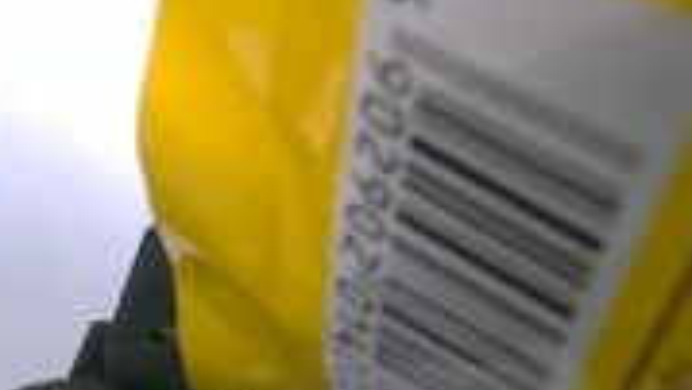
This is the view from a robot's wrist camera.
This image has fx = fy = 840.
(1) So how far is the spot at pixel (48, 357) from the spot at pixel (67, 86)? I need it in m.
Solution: ~0.115 m
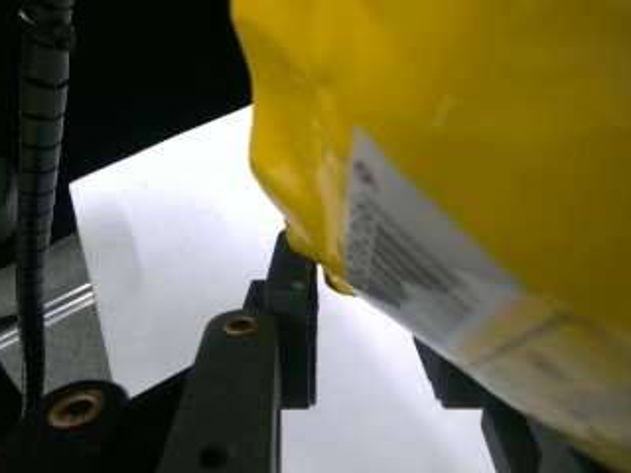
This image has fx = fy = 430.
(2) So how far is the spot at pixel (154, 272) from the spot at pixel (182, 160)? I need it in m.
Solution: ~0.124 m
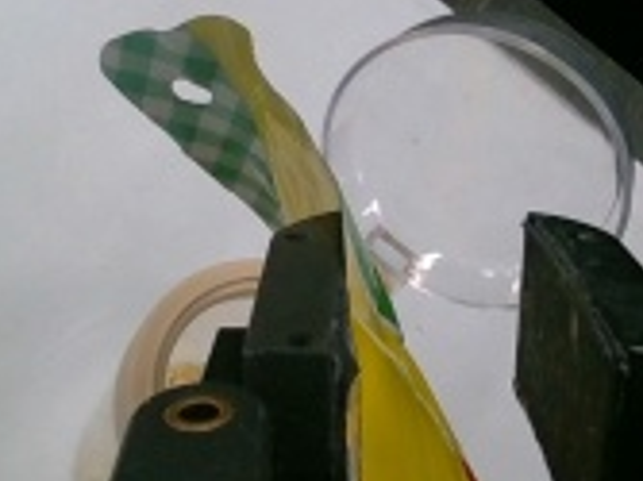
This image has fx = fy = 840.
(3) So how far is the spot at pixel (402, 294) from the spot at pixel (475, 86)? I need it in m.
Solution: ~0.173 m
